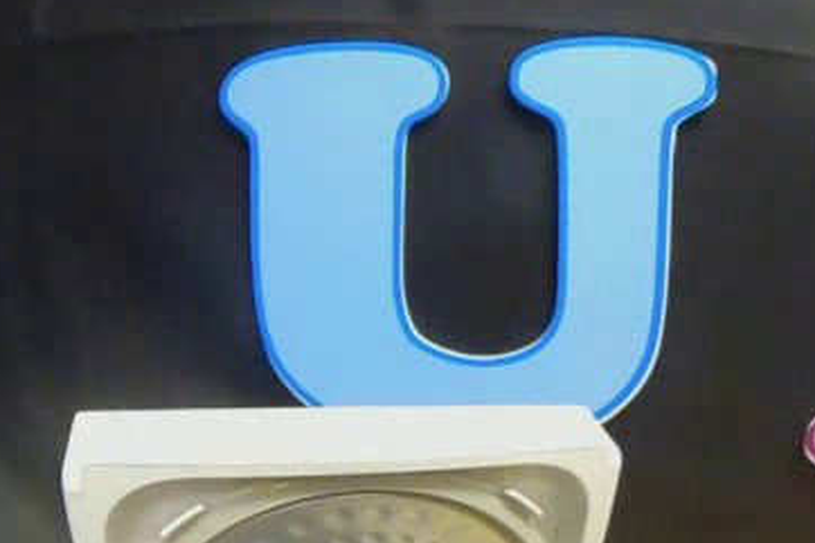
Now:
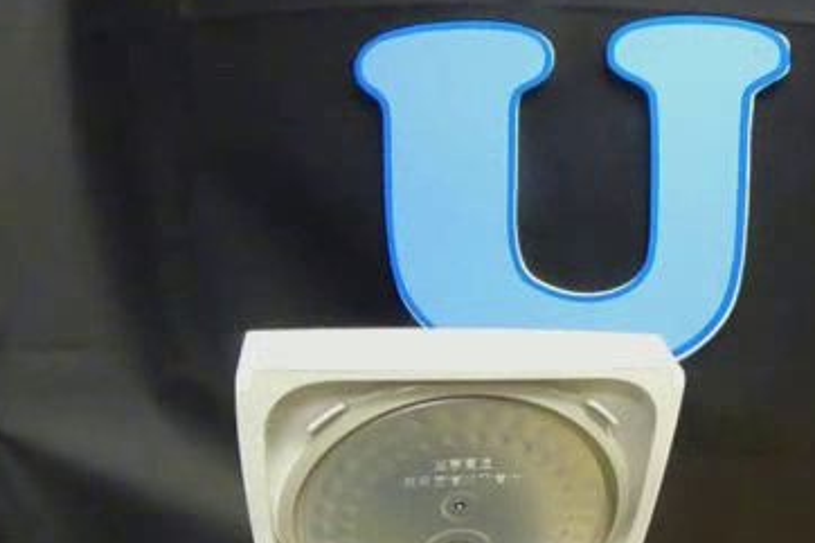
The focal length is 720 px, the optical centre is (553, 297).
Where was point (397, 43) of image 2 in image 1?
[271, 67]
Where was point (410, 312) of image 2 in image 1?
[282, 379]
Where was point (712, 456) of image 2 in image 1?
[643, 527]
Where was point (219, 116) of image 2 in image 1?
[71, 149]
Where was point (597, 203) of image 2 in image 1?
[497, 250]
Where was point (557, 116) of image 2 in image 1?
[451, 149]
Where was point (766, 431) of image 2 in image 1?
[691, 498]
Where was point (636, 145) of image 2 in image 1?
[541, 182]
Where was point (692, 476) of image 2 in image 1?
out of view
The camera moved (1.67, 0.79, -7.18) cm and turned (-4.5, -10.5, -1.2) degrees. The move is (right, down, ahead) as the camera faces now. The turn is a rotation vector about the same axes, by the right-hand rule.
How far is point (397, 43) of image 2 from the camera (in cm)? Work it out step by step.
Match in image 1: (271, 67)
Lens distortion: too large to triangulate
Depth ~ 54.2 cm
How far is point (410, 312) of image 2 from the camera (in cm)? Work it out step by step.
Match in image 1: (282, 379)
Lens distortion: too large to triangulate
Depth ~ 60.2 cm
